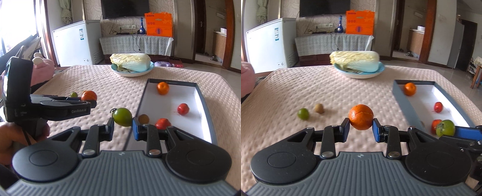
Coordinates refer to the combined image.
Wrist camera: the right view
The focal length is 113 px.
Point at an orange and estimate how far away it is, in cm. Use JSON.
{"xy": [361, 116], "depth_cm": 14.2}
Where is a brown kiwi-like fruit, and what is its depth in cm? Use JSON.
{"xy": [318, 108], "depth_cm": 24.2}
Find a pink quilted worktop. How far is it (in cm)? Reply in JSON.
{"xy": [316, 90], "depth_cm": 32.6}
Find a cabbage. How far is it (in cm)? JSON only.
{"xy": [355, 62], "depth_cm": 40.5}
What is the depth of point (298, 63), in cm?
176.3
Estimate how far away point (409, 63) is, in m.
2.273
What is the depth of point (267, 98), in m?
0.266
